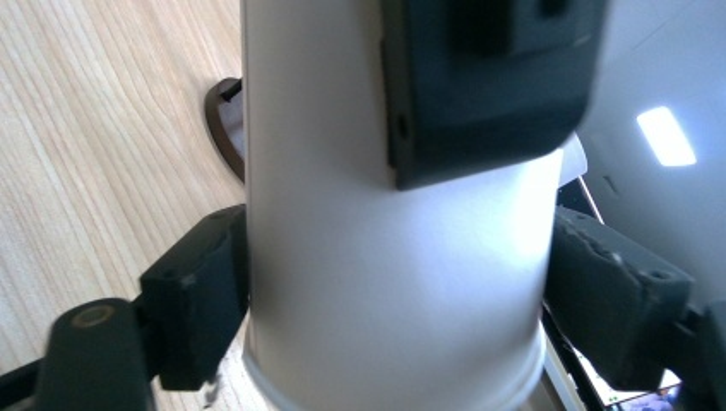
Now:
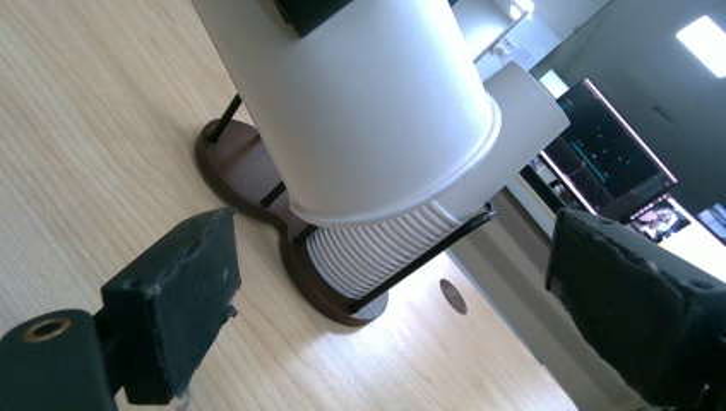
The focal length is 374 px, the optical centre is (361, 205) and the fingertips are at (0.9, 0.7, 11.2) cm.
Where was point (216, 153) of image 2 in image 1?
[227, 112]
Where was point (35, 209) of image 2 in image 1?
[31, 120]
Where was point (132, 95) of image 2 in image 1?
[151, 28]
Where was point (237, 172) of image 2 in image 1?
[242, 137]
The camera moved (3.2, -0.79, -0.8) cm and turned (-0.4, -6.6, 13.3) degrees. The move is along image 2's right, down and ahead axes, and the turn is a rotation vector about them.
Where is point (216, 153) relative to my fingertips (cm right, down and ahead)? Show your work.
In image 1: (227, 112)
Lens distortion: small
Without the rotation = (227, 112) rotated by (0.4, 6.6, -13.3) degrees = (256, 140)
Disparity in x = 256 - 216 = 40 px
Pixels from centre = 256 - 361 = -105 px
Depth = (focal length · move right - pixels from centre · move ahead) / disparity = (374 · 3.2 - (-105) · (-0.8)) / 40 = (1196.8 - 84) / 40 = 1112.8 / 40 = 27.8 cm
Right of the camera = (x - centre x) · depth / focal length = (216 - 361) · 27.8 / 374 = -10.8 cm
Down from the camera = (y - centre y) · depth / focal length = (153 - 205) · 27.8 / 374 = -3.9 cm
From the fingertips = (right, down, depth) - fingertips = (-10.8, -3.9, 27.8) - (0.9, 0.7, 11.2) = (-11.7, -4.6, 16.6) cm
Is that point where the fingertips would close? no
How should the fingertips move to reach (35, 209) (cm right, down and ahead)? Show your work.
In image 1: (31, 120)
Lens distortion: small
Without the rotation = (31, 120) rotated by (0.4, 6.6, -13.3) degrees = (91, 192)
Disparity in x = 91 - 35 = 56 px
Pixels from centre = 91 - 361 = -270 px
Depth = (focal length · move right - pixels from centre · move ahead) / disparity = (374 · 3.2 - (-270) · (-0.8)) / 56 = (1196.8 - 216) / 56 = 980.8 / 56 = 17.5 cm
Right of the camera ≈ -15.5 cm
Down from the camera ≈ 0.2 cm
From the fingertips = (right, down, depth) - fingertips = (-15.5, 0.2, 17.5) - (0.9, 0.7, 11.2) = (-16.4, -0.5, 6.3) cm
Is that point where the fingertips would close? no
